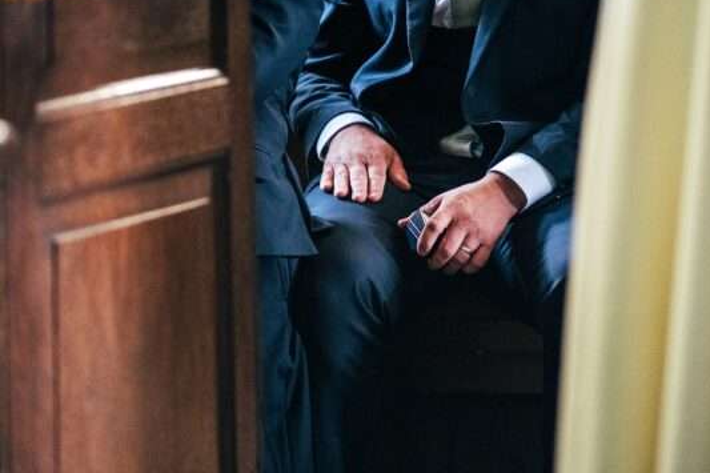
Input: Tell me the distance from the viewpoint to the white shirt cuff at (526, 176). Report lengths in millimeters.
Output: 3105
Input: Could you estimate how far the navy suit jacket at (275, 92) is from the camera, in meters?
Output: 2.973
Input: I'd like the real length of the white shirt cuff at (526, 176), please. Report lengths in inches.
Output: 3.1
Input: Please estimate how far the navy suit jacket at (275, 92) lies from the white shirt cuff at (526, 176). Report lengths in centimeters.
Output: 37.2
